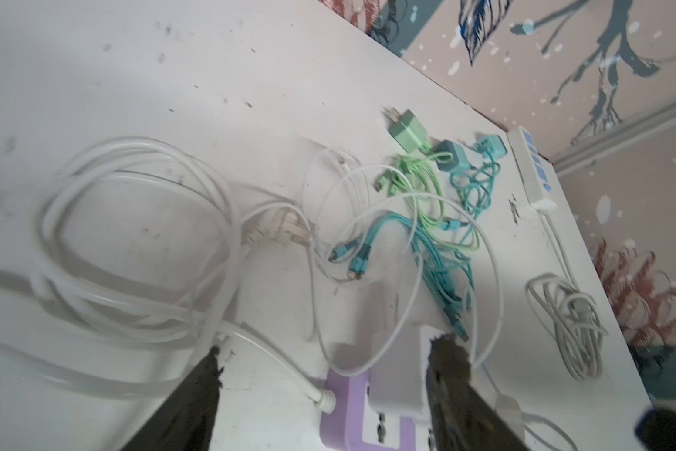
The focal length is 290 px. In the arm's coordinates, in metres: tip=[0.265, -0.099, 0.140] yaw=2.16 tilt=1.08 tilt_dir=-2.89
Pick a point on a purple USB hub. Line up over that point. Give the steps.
Purple USB hub: pixel (341, 425)
Where the gripper would land: (211, 375)
Offset right in the image: about 0.083 m
Offset up in the image: about -0.028 m
Image right, in the arm's axes = (cos(yaw), sin(yaw)) = (cos(2.16), sin(2.16)) = (-0.556, 0.831)
Image up, in the arm's axes = (-sin(yaw), cos(yaw)) = (-0.831, -0.556)
Move = offset right * image right + offset up * image up = 0.083 * (-0.556, 0.831) + (-0.028) * (-0.831, -0.556) = (-0.023, 0.085) m
Target = tip + move = (0.265, -0.099) + (-0.023, 0.085) = (0.242, -0.014) m
Length of the move = sqrt((-0.023)^2 + 0.085^2) = 0.088 m
Lined up to begin with (within 0.02 m)? 0.088 >= 0.02, so no
